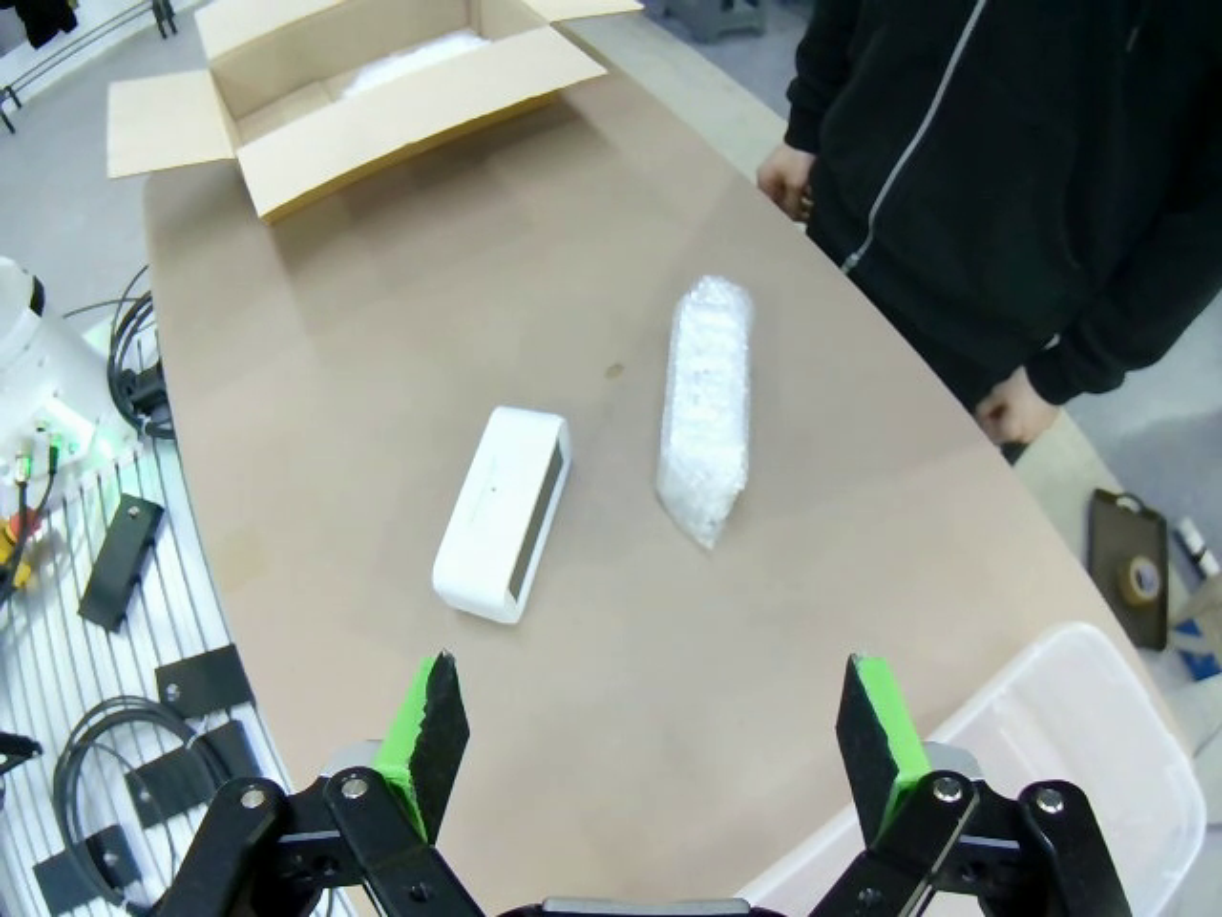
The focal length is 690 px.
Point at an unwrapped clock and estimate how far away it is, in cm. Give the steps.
Pixel: (501, 509)
Opposite edges: (470, 614), (535, 410)
Span in the image = √((535 - 470)² + (614 - 410)²) = 214 px
Real span ≈ 13.8 cm
Depth = focal length · real span / span in the image = 690 · 13.8 / 214 = 44.5 cm
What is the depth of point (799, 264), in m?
0.606
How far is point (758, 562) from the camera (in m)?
0.484
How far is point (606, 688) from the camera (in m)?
0.445
